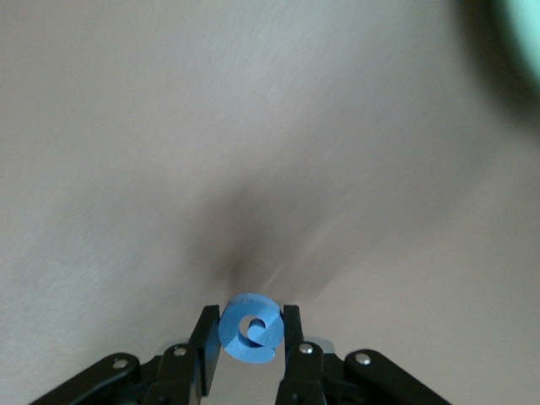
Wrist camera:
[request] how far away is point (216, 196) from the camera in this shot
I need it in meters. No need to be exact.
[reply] 0.17 m.
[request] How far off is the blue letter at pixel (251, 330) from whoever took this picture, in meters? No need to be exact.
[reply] 0.14 m.
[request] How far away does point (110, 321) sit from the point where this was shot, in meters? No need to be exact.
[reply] 0.18 m.
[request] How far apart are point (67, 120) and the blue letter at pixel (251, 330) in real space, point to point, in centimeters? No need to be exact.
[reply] 13 cm.
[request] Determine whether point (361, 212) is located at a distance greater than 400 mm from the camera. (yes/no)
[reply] No.
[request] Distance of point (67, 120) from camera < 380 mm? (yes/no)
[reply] Yes.
